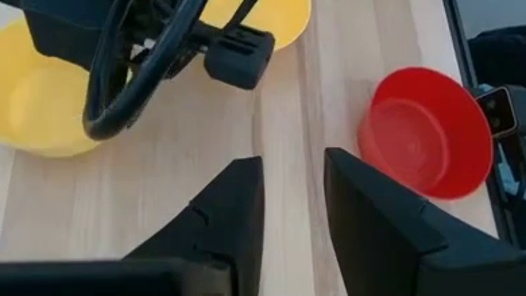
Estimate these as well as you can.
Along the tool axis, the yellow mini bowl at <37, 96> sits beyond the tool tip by 22.6 centimetres.
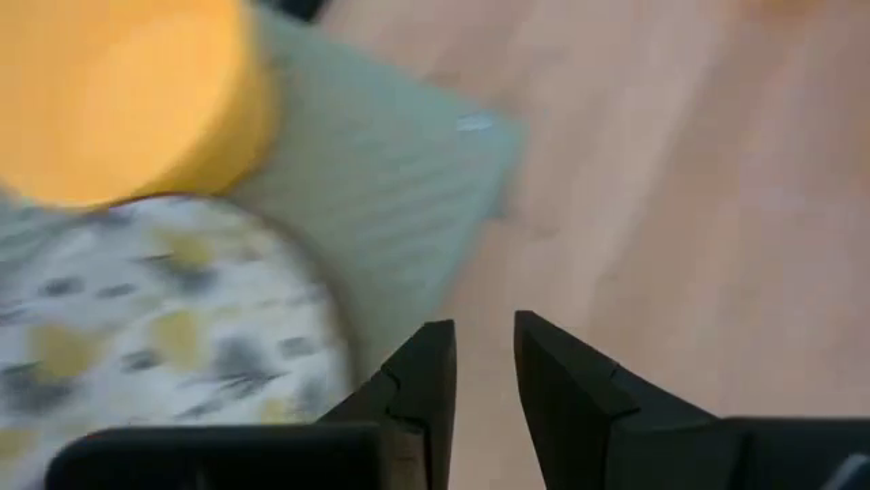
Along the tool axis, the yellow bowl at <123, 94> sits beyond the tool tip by 8.7 centimetres.
